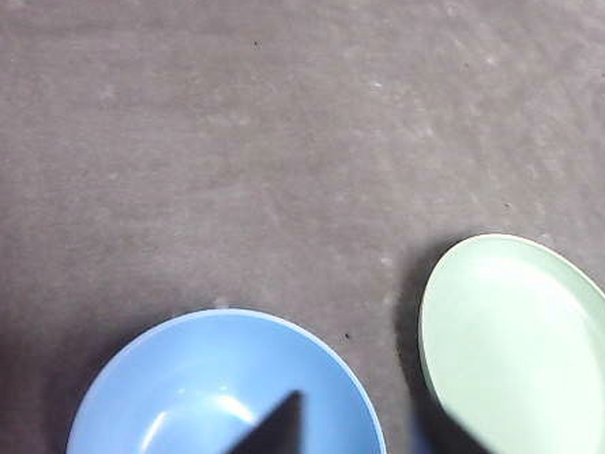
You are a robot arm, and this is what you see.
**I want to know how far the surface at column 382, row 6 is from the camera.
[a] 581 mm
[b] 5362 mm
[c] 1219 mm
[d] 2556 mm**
a

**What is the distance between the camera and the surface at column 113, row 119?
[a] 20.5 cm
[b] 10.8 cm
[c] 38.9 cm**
c

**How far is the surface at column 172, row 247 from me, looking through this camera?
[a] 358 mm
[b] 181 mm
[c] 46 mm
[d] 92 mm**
a

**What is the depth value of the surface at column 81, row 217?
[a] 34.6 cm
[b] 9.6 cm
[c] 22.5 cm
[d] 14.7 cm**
a

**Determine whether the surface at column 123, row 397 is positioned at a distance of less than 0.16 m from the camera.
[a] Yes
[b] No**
b

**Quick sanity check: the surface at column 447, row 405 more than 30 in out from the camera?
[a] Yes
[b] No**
b

